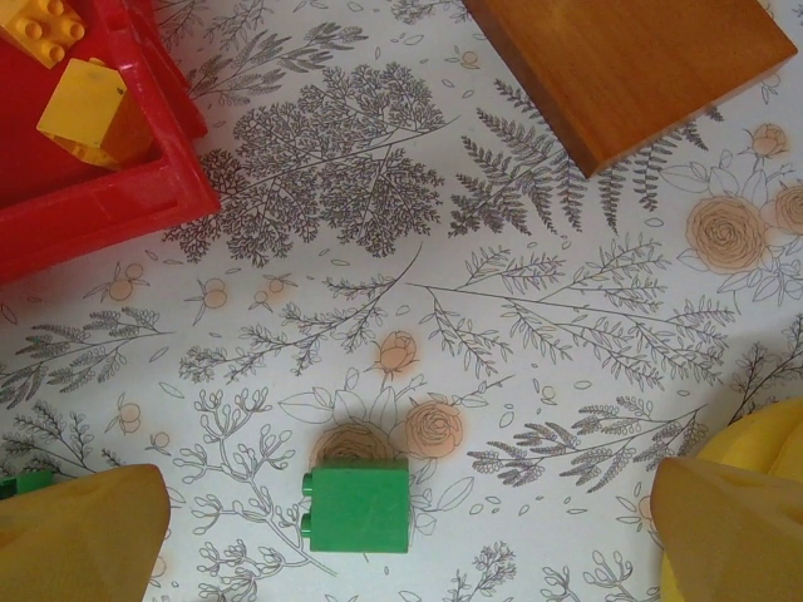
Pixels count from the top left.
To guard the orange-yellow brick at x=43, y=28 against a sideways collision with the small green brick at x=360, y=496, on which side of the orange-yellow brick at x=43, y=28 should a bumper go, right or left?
right
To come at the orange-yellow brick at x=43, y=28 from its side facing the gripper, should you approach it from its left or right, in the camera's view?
right
